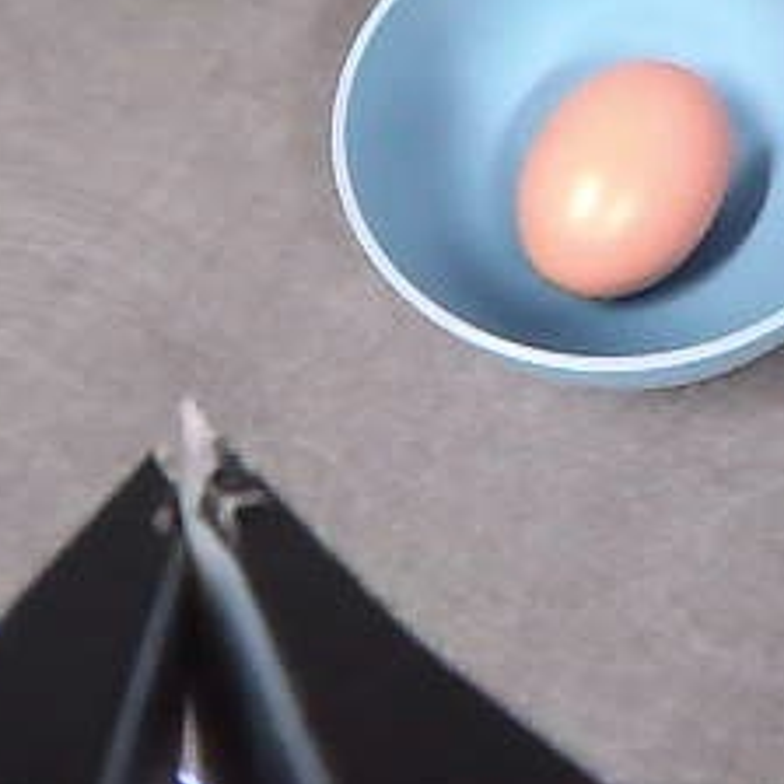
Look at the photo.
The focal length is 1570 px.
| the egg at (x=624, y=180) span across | 4.2 centimeters. |
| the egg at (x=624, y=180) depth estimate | 34.4 centimeters. |
